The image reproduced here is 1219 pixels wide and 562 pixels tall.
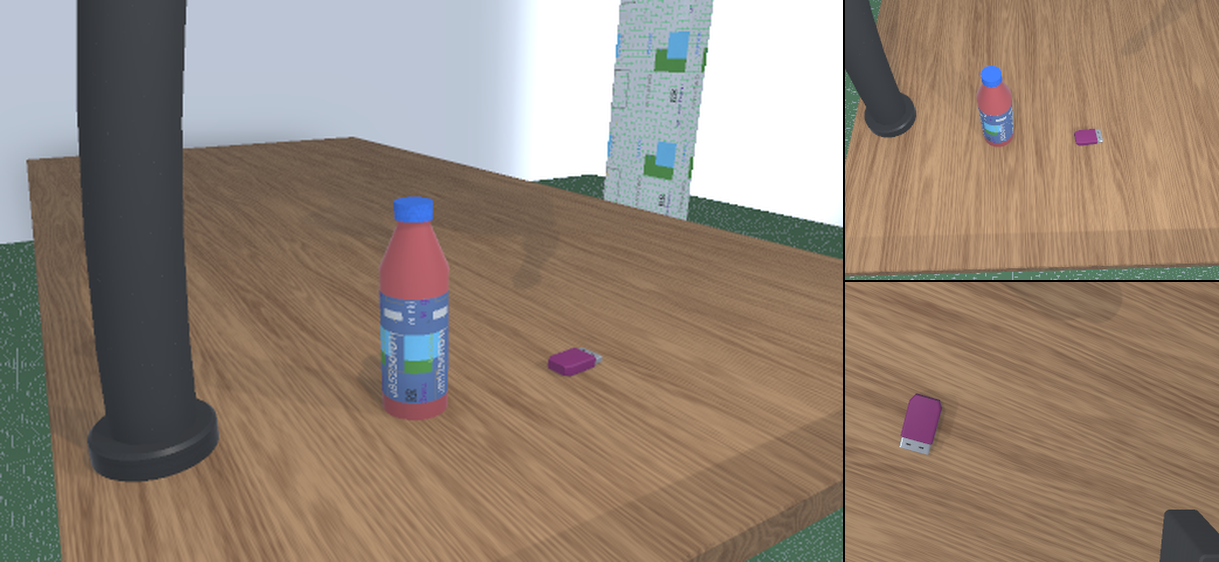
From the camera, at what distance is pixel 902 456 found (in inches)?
19.69

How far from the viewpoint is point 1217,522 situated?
53.0 centimetres

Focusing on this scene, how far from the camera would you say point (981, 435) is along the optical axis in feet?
1.64

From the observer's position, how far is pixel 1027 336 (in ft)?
1.59

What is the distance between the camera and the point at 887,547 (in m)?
0.52

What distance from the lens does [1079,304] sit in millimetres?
483

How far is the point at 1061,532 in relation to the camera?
523mm

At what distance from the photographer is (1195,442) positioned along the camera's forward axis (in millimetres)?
513
